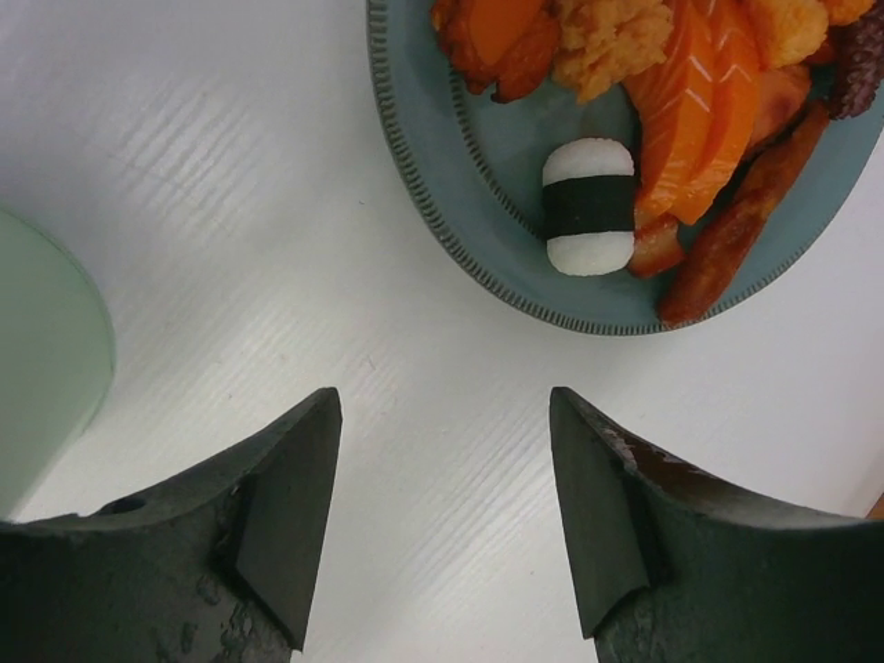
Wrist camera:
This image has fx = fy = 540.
required lateral move for the food near column 587, row 173 = right
fingers to the food near column 587, row 173 forward along the gripper's axis (cm) = 8.1
